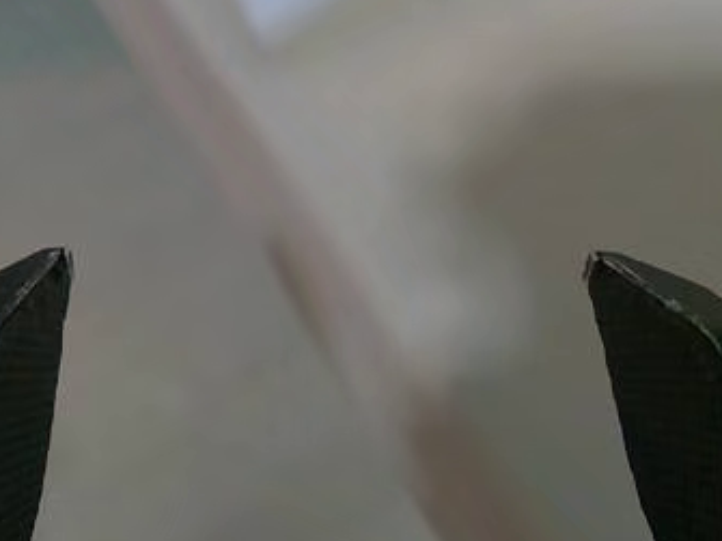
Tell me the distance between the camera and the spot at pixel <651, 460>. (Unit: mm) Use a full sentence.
The range from the camera to the spot at pixel <651, 460> is 99 millimetres.
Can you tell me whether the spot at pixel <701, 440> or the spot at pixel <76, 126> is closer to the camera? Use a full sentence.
From the camera's viewpoint, the closer of the spot at pixel <701, 440> and the spot at pixel <76, 126> is the spot at pixel <701, 440>.
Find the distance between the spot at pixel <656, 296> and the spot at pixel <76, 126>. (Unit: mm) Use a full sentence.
The direct distance between the spot at pixel <656, 296> and the spot at pixel <76, 126> works out to 753 millimetres.
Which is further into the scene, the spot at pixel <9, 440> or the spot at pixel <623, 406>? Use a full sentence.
Between the spot at pixel <9, 440> and the spot at pixel <623, 406>, the greater distance from the camera belongs to the spot at pixel <623, 406>.
